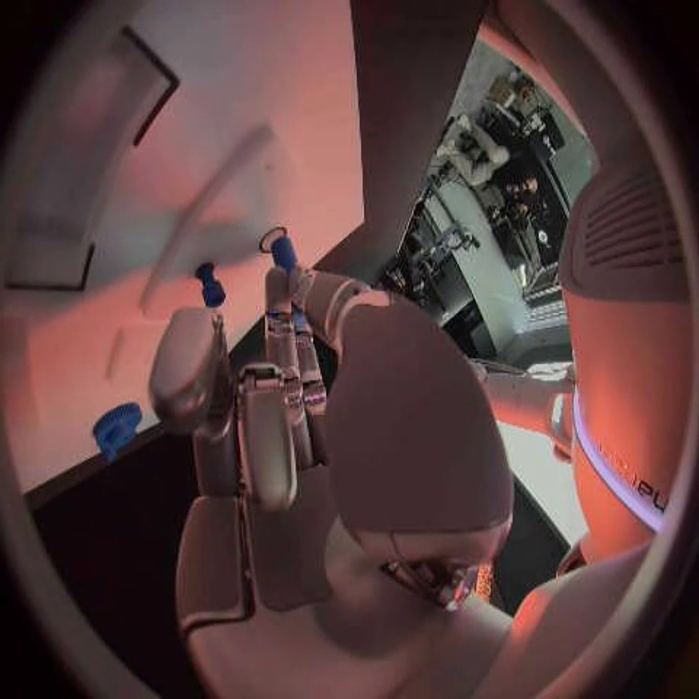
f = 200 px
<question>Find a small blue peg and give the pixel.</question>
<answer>[280, 252]</answer>
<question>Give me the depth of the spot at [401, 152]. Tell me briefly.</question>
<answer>Somewhere near 14.5 cm.</answer>
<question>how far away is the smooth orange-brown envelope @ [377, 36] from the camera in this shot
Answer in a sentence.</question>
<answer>This photo doesn't show any smooth orange-brown envelope.</answer>
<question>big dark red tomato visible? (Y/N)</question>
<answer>N.</answer>
